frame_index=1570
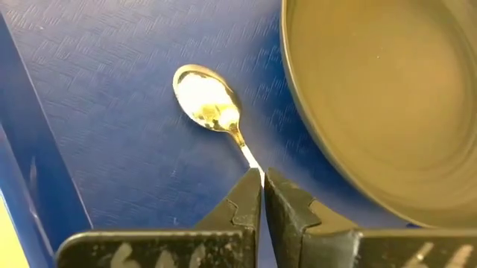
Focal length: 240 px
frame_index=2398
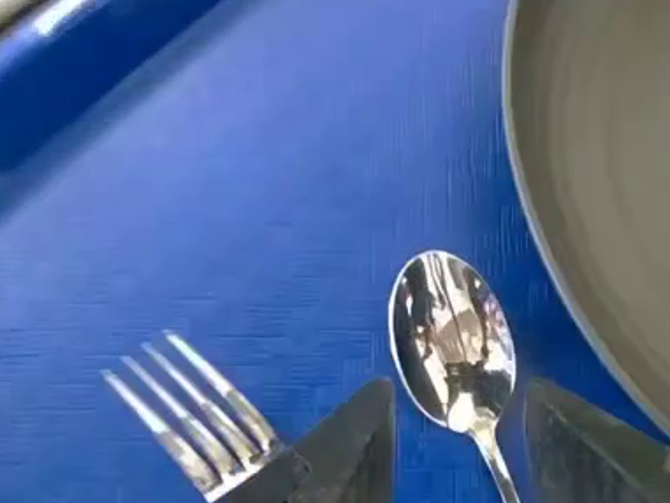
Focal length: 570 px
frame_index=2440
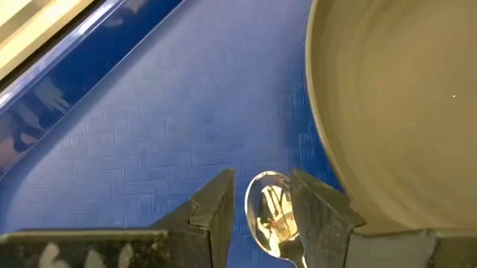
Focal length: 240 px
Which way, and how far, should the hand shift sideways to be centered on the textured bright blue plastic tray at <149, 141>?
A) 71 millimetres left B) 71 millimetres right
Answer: A
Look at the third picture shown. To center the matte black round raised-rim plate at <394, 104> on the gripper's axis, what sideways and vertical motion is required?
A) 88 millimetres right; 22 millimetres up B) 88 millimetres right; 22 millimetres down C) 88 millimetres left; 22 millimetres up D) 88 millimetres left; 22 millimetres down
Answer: A
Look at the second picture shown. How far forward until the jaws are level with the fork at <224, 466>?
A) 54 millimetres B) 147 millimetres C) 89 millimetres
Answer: A
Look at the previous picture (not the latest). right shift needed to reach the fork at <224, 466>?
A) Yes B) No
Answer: B
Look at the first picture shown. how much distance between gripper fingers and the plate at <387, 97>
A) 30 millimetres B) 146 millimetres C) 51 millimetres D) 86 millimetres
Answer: B
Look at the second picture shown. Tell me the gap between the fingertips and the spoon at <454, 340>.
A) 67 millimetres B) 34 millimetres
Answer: A
